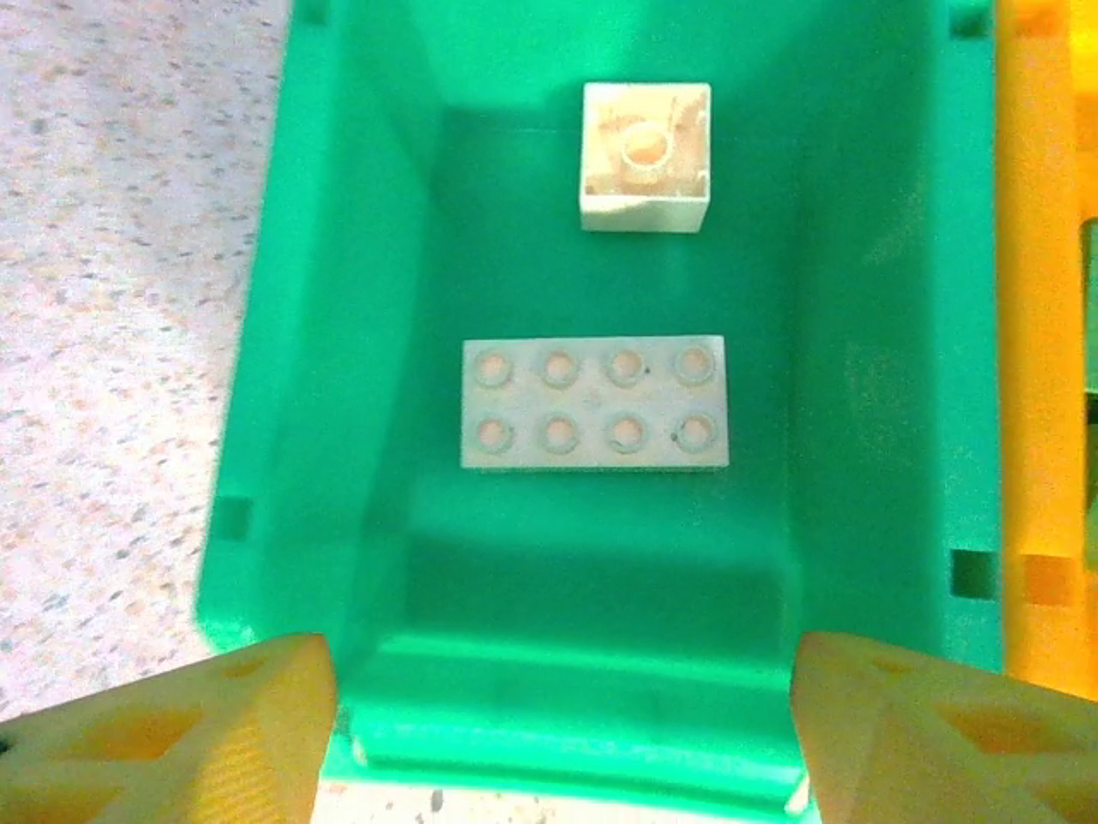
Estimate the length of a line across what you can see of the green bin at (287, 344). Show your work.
True size ≈ 11.9 cm
Opposite edges: (230, 406), (997, 406)
Apparent size = 997 - 230 = 767 px
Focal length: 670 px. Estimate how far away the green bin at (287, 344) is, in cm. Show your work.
Depth = focal length * true size / apparent size = 670 * 11.9 / 767 = 10.4 cm
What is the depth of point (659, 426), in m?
0.16
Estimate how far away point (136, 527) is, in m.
0.19
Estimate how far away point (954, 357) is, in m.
0.10
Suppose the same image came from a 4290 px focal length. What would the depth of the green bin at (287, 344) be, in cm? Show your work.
Depth = focal length * true size / apparent size = 4290 * 11.9 / 767 = 66.6 cm
